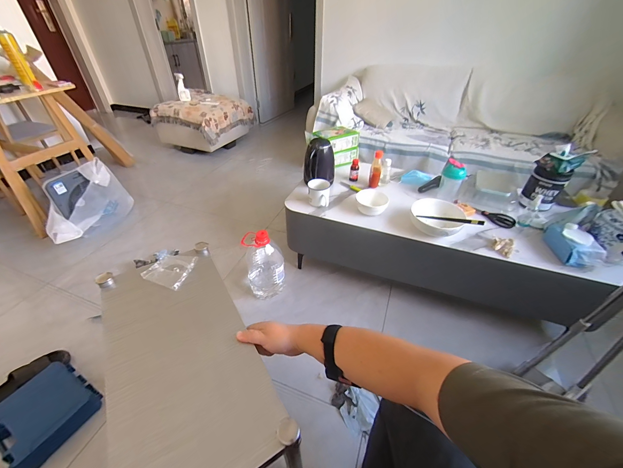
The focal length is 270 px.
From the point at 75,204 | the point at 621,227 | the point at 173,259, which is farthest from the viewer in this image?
the point at 75,204

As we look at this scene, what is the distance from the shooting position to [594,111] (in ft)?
4.928

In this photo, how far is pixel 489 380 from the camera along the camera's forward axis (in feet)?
0.982

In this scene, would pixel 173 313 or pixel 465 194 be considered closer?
pixel 173 313

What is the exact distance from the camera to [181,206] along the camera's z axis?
6.503 ft

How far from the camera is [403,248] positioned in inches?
42.04

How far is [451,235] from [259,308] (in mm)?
838

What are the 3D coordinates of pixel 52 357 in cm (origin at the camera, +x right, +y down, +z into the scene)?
(-95.2, 45.5, 98.0)

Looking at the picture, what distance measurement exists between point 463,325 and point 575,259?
459 millimetres

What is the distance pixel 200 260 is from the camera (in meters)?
0.634

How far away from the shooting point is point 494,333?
3.629ft

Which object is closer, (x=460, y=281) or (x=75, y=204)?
(x=460, y=281)

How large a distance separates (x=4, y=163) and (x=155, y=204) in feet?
2.404

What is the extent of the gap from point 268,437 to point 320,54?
9.200 feet

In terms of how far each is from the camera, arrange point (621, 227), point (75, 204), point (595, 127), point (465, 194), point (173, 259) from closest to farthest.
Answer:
point (173, 259)
point (621, 227)
point (465, 194)
point (75, 204)
point (595, 127)

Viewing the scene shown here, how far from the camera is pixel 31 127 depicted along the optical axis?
194.6 cm

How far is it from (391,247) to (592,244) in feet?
2.080

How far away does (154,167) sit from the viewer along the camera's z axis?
7.901 ft

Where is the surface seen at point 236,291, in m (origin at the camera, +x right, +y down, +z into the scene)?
(-0.356, 0.270, 1.268)

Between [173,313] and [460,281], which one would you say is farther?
[460,281]

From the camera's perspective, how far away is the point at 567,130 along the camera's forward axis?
178.5 cm

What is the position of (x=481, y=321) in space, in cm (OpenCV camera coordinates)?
(73.6, 38.0, 118.1)

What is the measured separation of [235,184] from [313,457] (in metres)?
1.866
